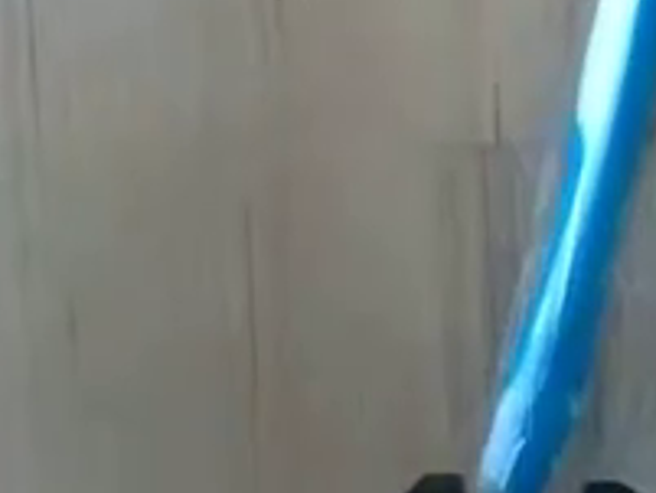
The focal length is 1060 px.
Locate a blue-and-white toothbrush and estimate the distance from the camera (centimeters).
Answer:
(595, 177), 11.6 centimeters

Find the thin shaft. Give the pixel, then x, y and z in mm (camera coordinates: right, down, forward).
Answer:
[520,475], at (22, 26, 116)

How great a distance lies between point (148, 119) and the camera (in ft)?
0.365

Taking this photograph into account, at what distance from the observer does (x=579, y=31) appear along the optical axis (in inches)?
4.56

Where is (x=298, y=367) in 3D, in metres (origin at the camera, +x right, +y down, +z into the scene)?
(-0.003, 0.013, 0.113)

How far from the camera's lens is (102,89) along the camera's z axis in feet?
0.363

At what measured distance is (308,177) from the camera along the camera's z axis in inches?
4.45

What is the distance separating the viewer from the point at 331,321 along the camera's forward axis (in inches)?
4.46

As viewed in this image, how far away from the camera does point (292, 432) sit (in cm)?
11.3

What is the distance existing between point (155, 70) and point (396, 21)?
0.025 meters

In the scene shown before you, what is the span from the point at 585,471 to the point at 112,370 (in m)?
0.054

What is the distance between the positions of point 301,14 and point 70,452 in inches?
2.01

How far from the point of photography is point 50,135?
0.110 metres

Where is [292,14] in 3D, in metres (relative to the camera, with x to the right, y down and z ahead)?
(-0.003, -0.024, 0.113)

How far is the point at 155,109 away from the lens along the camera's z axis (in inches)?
4.38

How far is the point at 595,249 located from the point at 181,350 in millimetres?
46
